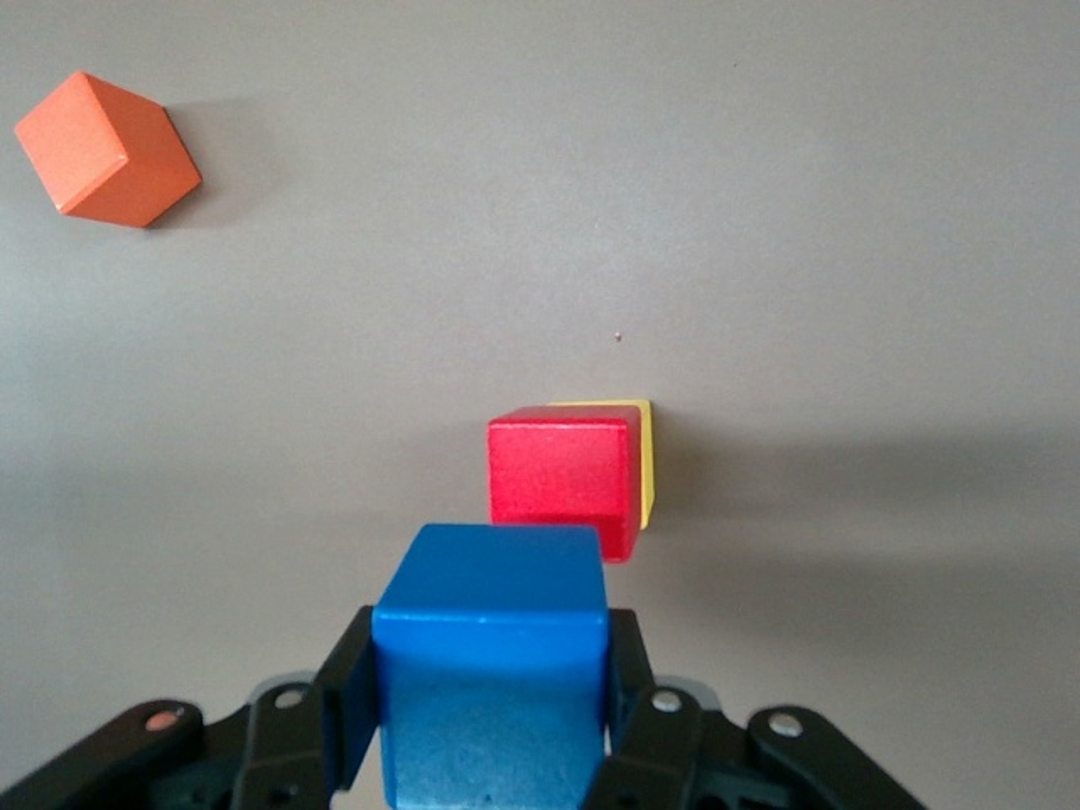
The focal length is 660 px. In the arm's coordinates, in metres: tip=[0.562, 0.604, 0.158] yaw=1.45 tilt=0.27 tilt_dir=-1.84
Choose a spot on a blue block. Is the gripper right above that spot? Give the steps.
Blue block: pixel (490, 623)
Going straight down, the gripper lands at: (501, 645)
Error right in the picture ~ 0.005 m
Error up in the picture ~ 0.016 m
Picture right, in the arm's axes = (cos(yaw), sin(yaw)) = (cos(1.45), sin(1.45)) = (0.121, 0.993)
Picture up, in the arm's axes = (-sin(yaw), cos(yaw)) = (-0.993, 0.121)
Move = error right * picture right + error up * picture up = 0.005 * (0.121, 0.993) + 0.016 * (-0.993, 0.121) = (-0.015, 0.007) m
New position = tip + move = (0.562, 0.604) + (-0.015, 0.007) = (0.547, 0.611) m
Distance to move = sqrt((-0.015)**2 + 0.007**2) = 0.017 m
Lined up (within 0.02 m)? 0.017 < 0.02, so yes
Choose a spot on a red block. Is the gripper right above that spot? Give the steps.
Red block: pixel (564, 463)
Going straight down, the gripper lands at: (501, 645)
Error right in the picture ~ 0.003 m
Error up in the picture ~ 0.036 m
Picture right, in the arm's axes = (cos(yaw), sin(yaw)) = (cos(1.45), sin(1.45)) = (0.121, 0.993)
Picture up, in the arm's axes = (-sin(yaw), cos(yaw)) = (-0.993, 0.121)
Move = error right * picture right + error up * picture up = 0.003 * (0.121, 0.993) + 0.036 * (-0.993, 0.121) = (-0.035, 0.007) m
New position = tip + move = (0.562, 0.604) + (-0.035, 0.007) = (0.527, 0.611) m
Distance to move = sqrt((-0.035)**2 + 0.007**2) = 0.036 m
Lined up (within 0.02 m)? 0.036 >= 0.02, so no
